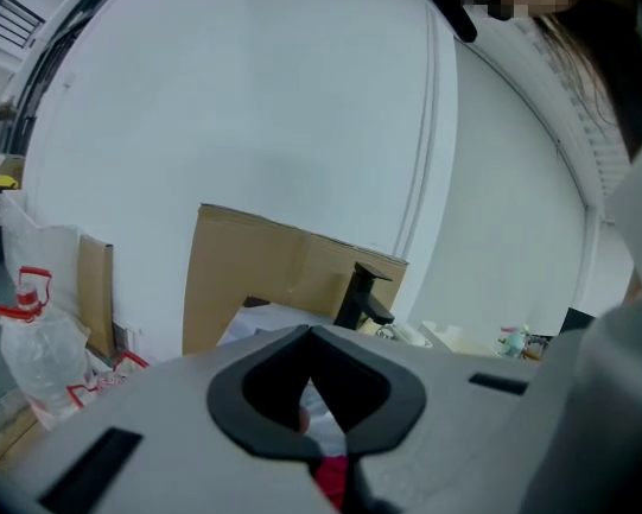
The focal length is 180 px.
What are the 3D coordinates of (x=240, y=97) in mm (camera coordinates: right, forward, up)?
(-234, 376, 467)

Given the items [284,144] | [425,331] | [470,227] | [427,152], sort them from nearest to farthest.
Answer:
[284,144]
[427,152]
[425,331]
[470,227]

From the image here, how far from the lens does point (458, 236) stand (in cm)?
76.8

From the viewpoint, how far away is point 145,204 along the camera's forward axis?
1.295 feet

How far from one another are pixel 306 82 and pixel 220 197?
43.9 cm

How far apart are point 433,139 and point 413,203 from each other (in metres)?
0.23

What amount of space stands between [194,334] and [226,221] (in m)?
0.38

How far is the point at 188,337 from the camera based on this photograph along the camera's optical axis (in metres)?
0.47

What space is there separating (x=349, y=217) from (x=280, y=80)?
478 millimetres

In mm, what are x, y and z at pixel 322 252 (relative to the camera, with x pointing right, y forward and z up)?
(3, 470, 12)

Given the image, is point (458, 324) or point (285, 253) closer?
point (285, 253)

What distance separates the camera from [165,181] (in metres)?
0.39

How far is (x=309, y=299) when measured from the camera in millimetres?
486

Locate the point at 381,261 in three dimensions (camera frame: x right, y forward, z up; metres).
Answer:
(0.170, 0.493, -0.015)

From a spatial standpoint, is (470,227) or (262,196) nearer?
(262,196)

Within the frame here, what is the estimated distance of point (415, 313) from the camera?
2.680 ft

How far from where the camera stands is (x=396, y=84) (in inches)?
16.88

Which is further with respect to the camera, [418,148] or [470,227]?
[470,227]

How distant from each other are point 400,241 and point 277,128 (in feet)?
1.61

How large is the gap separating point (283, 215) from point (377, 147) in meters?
0.35

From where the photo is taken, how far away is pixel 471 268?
823 millimetres

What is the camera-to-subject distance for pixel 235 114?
0.39 m

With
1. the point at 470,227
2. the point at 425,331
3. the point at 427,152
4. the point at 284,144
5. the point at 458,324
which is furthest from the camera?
the point at 458,324
